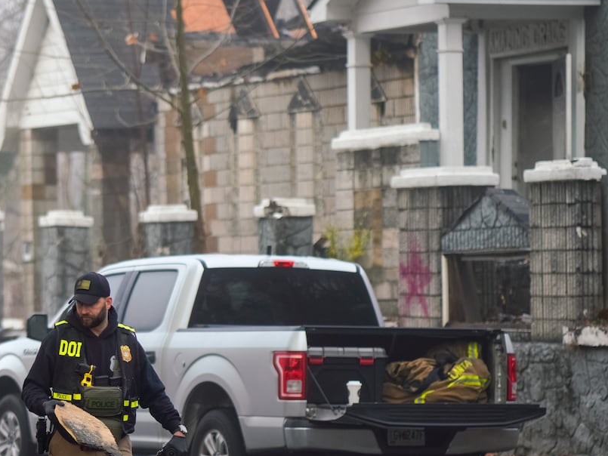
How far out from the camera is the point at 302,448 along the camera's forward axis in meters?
11.9

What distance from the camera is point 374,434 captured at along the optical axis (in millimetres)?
11981

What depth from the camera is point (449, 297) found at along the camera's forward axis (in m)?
17.3

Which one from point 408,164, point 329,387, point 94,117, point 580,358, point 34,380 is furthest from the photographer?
point 94,117

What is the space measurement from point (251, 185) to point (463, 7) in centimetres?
798

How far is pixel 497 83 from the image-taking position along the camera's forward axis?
889 inches

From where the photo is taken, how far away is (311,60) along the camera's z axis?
25.8m

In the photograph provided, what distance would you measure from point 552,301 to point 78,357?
7.69m

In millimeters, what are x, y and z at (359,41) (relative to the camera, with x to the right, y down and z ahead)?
(735, -2469, 22568)

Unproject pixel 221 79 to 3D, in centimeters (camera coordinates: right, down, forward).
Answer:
(-134, -241, 2763)

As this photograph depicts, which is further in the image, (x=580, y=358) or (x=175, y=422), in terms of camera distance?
(x=580, y=358)

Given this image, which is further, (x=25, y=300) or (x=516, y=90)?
(x=25, y=300)

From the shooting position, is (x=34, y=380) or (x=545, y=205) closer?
(x=34, y=380)

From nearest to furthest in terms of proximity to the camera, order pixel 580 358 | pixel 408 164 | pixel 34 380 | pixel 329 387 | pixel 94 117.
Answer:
pixel 34 380
pixel 329 387
pixel 580 358
pixel 408 164
pixel 94 117

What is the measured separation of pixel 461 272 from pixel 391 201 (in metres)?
3.12

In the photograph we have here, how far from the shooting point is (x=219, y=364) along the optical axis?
12.7m

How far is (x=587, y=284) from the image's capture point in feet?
50.5

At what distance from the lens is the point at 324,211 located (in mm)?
25833

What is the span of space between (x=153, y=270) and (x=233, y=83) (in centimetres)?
1119

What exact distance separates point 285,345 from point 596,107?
9.62 metres

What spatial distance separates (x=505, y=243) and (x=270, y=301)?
3785 millimetres

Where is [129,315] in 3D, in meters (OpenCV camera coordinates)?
(-1.45, 0.73, 14.04)

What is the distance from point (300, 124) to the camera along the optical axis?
26564 millimetres
